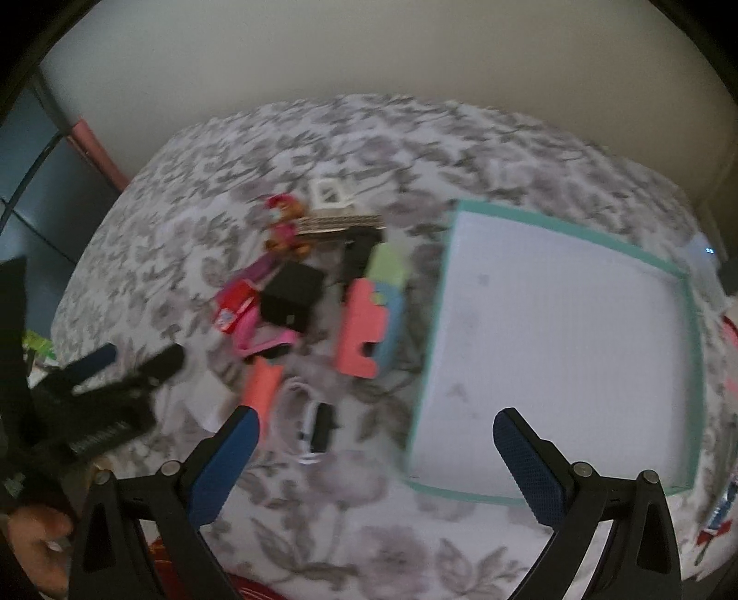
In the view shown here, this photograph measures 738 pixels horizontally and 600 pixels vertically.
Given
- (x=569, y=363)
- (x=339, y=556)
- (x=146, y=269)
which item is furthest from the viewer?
(x=146, y=269)

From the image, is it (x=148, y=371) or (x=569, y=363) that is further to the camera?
(x=569, y=363)

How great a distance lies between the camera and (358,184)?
295 mm

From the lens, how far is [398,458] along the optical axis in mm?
190

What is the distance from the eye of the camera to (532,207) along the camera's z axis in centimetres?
25.2

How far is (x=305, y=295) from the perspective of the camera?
20.7cm

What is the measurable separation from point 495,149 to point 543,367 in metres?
0.280

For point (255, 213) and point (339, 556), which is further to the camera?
point (255, 213)

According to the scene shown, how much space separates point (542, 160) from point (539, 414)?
1.033ft

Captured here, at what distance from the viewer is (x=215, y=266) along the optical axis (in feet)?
0.940

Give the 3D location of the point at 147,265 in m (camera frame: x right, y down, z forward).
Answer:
(-0.340, -0.090, 0.319)

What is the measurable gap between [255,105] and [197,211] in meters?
0.385

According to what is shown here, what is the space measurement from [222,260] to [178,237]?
4.86 inches

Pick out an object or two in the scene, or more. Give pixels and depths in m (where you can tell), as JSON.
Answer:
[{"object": "teal-rimmed white tray", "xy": [690, 323]}, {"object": "white smartwatch", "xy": [314, 427], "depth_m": 0.177}]

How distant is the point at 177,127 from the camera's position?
1.846ft

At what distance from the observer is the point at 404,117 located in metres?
0.345

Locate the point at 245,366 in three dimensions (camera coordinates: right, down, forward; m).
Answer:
(-0.116, 0.037, 0.235)

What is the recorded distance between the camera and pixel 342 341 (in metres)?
0.203
